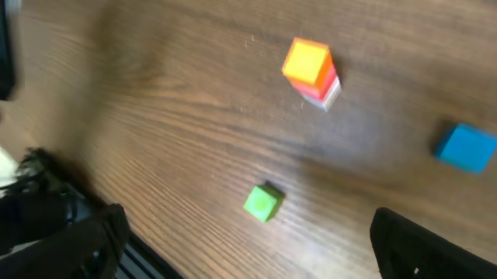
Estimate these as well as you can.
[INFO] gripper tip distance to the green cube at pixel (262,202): 14 cm
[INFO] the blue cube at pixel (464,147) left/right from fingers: right 15 cm
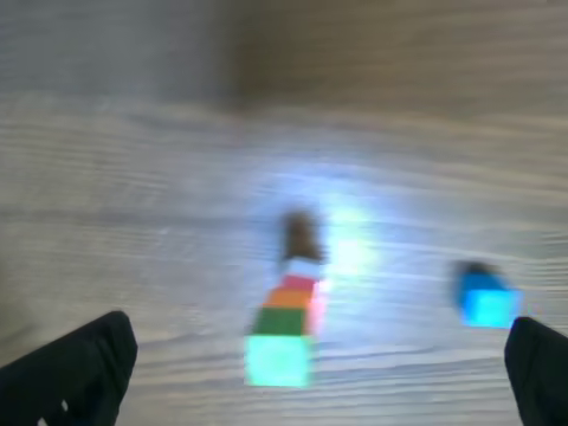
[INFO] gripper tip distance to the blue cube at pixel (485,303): 18 cm
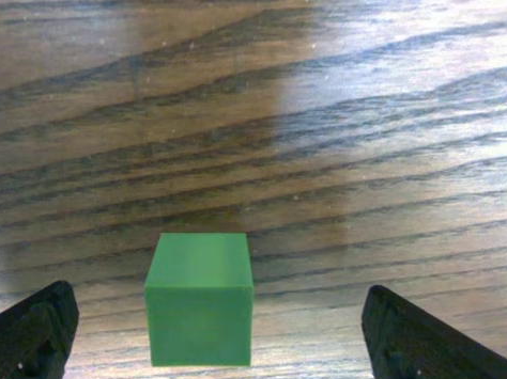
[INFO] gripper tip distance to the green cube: 2 cm
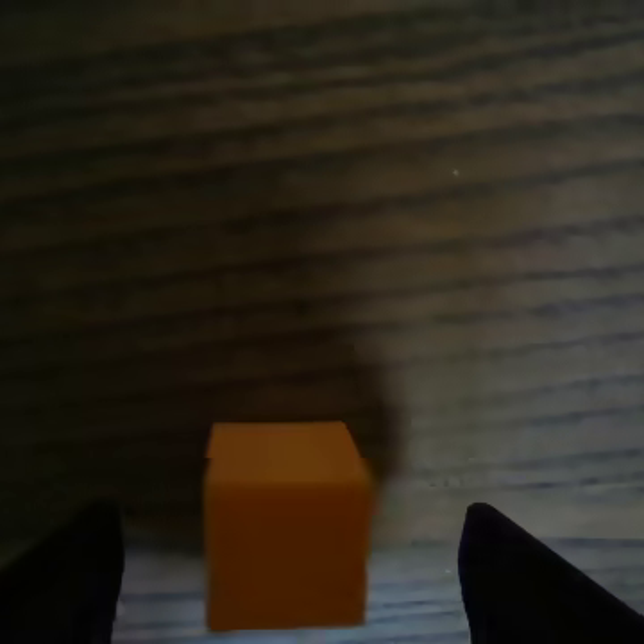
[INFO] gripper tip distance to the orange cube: 1 cm
